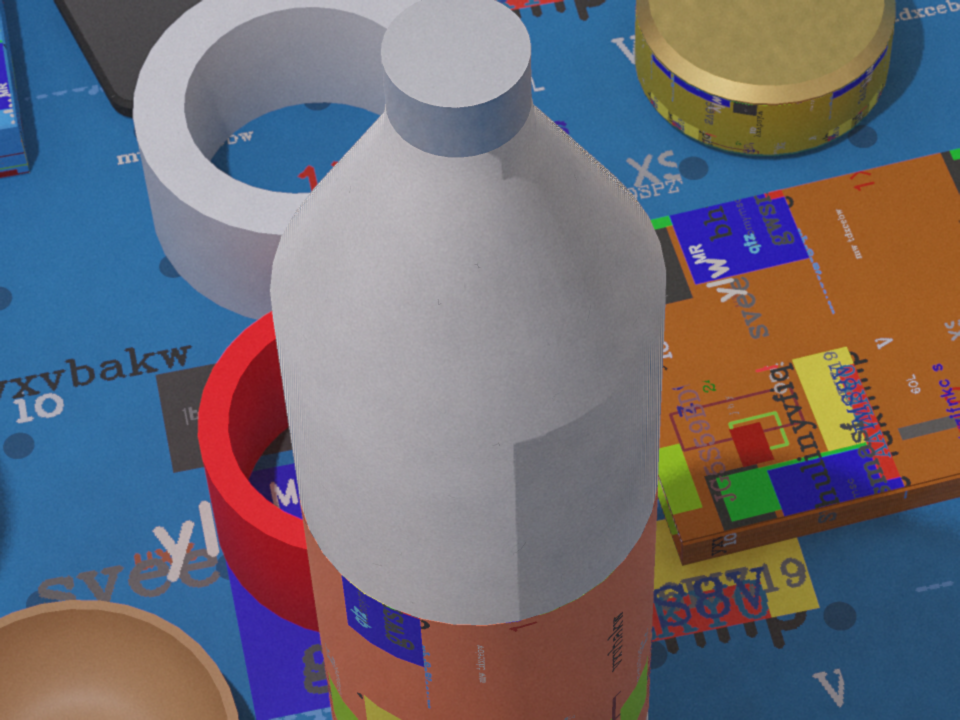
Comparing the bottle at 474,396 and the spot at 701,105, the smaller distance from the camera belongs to the bottle at 474,396.
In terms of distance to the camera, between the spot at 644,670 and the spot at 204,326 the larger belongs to the spot at 204,326.
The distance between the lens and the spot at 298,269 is 63.6 centimeters.
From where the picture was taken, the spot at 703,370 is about 89.9 centimeters away.
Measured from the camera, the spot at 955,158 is 94.3 centimeters away.
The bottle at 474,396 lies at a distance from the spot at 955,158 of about 36.7 centimeters.
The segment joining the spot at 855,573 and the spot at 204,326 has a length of 22.1 centimeters.
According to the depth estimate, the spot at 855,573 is 87.2 centimeters from the camera.
